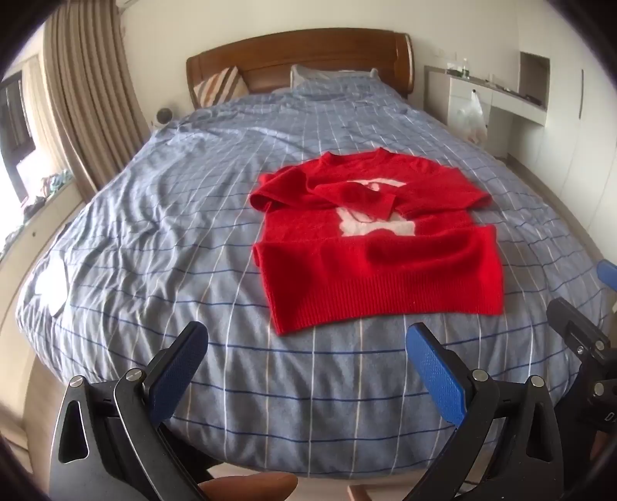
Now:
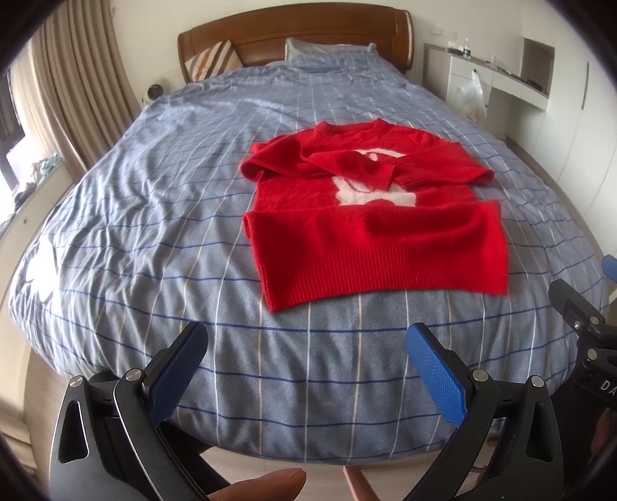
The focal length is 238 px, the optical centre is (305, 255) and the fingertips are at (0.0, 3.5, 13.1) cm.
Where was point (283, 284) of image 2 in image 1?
[290, 310]
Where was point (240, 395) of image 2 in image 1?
[247, 412]
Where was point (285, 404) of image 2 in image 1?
[290, 420]
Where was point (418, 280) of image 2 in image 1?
[416, 305]
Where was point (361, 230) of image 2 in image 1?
[362, 260]
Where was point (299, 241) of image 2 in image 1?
[305, 270]
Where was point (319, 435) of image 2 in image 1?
[322, 450]
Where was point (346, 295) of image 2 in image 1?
[349, 319]
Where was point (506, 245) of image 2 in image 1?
[502, 267]
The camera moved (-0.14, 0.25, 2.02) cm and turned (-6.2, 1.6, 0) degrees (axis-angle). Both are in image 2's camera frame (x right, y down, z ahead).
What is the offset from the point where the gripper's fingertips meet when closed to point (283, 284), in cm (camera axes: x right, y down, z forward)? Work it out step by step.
Match in image 1: (290, 310)
Lens distortion: small
Without the rotation = (290, 310) rotated by (6.2, -1.6, 0) degrees = (284, 284)
Shift in x = 284 − 283 = 1 px, too small to triangulate
Depth ≈ 23.3 cm
Right of the camera = (x − centre x) × depth ÷ focal length = (283 − 305) × 23.3 ÷ 238 = -2.2 cm
Down from the camera = (y − centre y) × depth ÷ focal length = (284 − 255) × 23.3 ÷ 238 = 2.8 cm
From the fingertips = (right, down, depth) − fingertips = (-2.2, 2.8, 23.3) − (0.0, 3.5, 13.1) = (-2.2, -0.7, 10.2) cm
Between the fingers? no
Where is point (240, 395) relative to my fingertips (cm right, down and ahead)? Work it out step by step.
Match in image 1: (247, 412)
Lens distortion: too large to triangulate
Depth ≈ 20.4 cm
Right of the camera ≈ -6.6 cm
Down from the camera ≈ 14.2 cm
From the fingertips = (right, down, depth) − fingertips = (-6.6, 14.2, 20.4) − (0.0, 3.5, 13.1) = (-6.6, 10.7, 7.3) cm
Between the fingers? no
